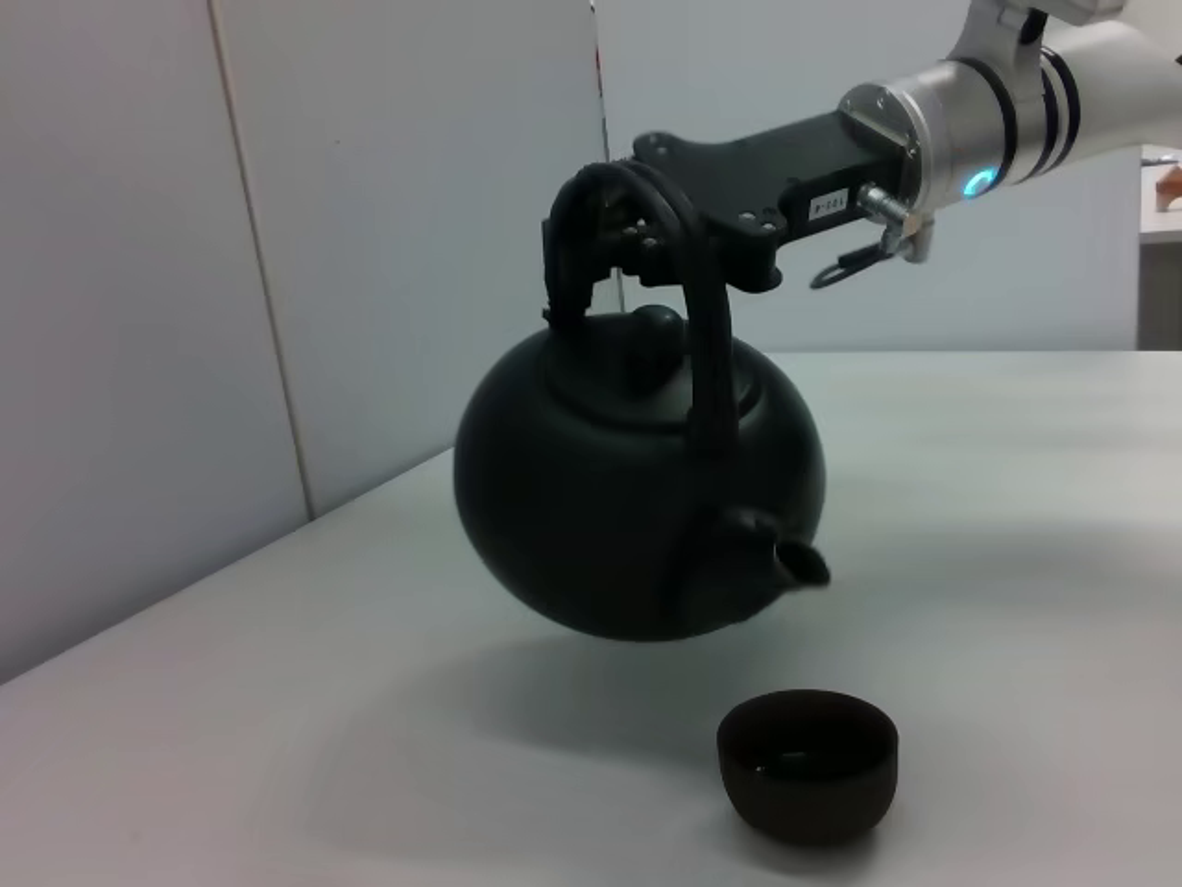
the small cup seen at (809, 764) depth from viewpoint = 34.6 cm
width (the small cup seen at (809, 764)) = 4.7 cm
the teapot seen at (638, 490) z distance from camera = 32.9 cm
